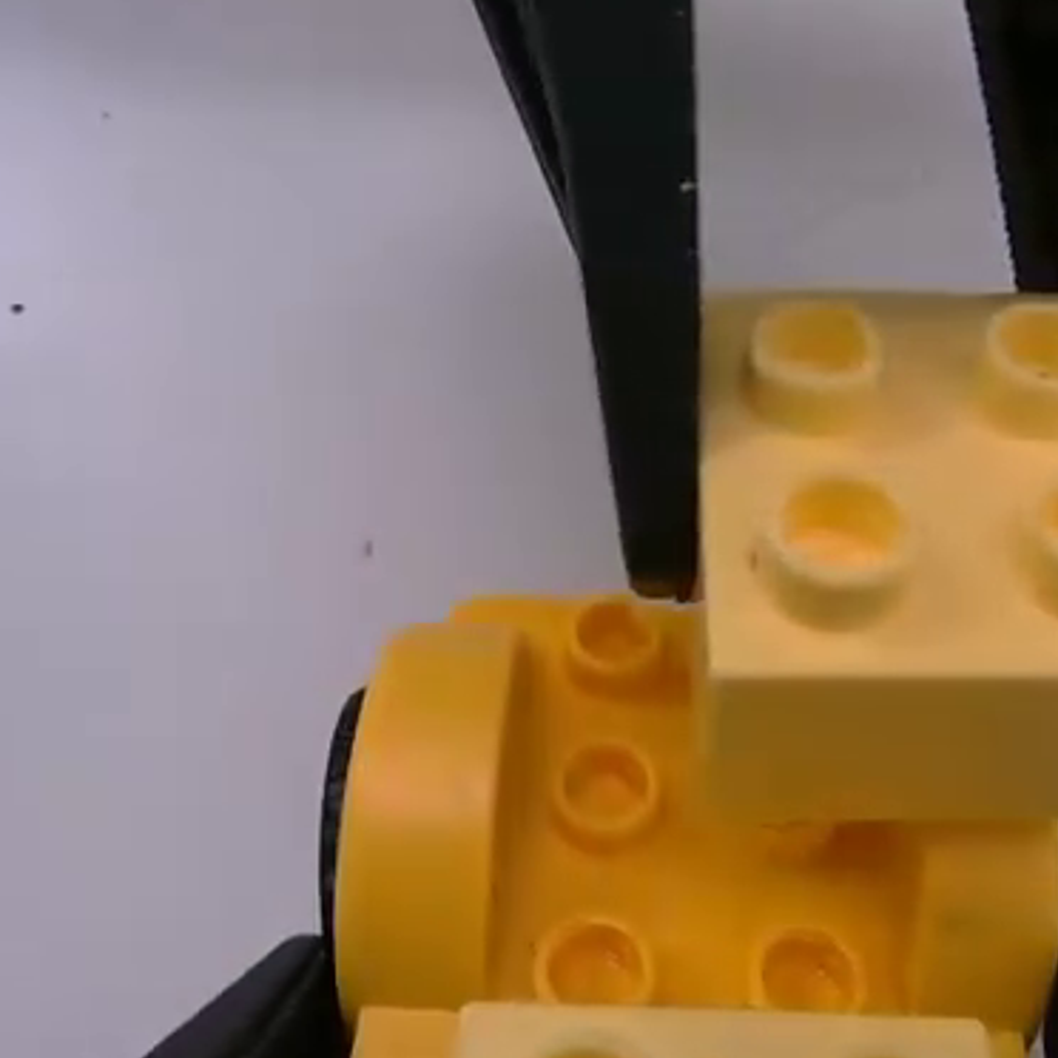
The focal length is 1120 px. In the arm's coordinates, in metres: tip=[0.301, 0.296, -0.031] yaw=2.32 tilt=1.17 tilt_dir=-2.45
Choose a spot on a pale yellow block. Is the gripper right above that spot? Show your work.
Pale yellow block: pixel (937, 706)
Spot straight below the gripper: (688, 999)
Gap right in the picture ≈ 0.012 m
Gap up in the picture ≈ 0.004 m
Picture right, in the arm's axes = (cos(yaw), sin(yaw)) = (cos(2.32), sin(2.32)) = (-0.681, 0.732)
Picture up, in the arm's axes = (-sin(yaw), cos(yaw)) = (-0.732, -0.681)
Move = gap right × picture right + gap up × picture up = 0.012 × (-0.681, 0.732) + 0.004 × (-0.732, -0.681) = (-0.011, 0.006) m
Target = tip + move = (0.301, 0.296) + (-0.011, 0.006) = (0.290, 0.302) m
Distance to move = √((-0.011)² + 0.006²) = 0.013 m
Lined up (within 0.02 m)? 0.013 < 0.02, so yes
